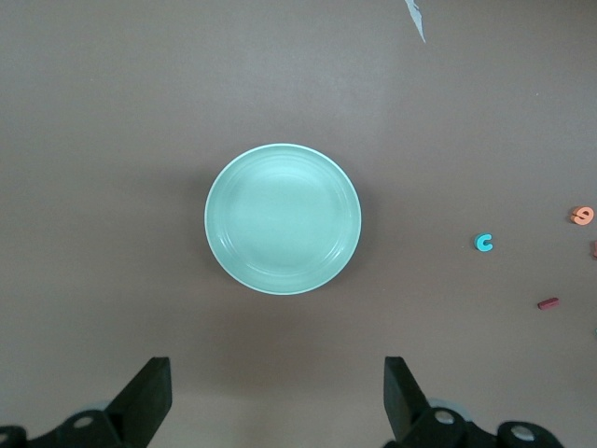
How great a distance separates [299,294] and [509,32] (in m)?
0.421

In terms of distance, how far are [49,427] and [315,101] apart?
0.625 meters

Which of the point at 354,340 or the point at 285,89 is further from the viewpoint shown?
the point at 354,340

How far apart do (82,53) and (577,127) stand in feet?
2.029

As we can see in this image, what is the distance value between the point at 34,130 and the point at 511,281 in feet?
2.178

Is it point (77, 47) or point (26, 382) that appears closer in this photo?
point (77, 47)

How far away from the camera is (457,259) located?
50.5 centimetres

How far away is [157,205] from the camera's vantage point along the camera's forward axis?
0.468m

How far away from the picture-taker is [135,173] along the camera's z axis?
0.456 metres

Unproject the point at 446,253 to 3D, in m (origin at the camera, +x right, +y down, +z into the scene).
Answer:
(0.202, 0.035, 0.502)

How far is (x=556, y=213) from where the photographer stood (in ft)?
1.618

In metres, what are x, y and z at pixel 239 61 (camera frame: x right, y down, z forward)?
(-0.074, -0.198, 0.427)

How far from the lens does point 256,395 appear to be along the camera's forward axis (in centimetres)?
55.2

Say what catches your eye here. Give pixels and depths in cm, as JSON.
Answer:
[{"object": "green plate", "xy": [283, 219], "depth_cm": 47.5}]

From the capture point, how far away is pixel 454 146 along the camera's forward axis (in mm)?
463

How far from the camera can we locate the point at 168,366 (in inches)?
6.01

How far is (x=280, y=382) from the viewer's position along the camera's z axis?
0.547 meters

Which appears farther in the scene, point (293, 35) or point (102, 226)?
point (102, 226)
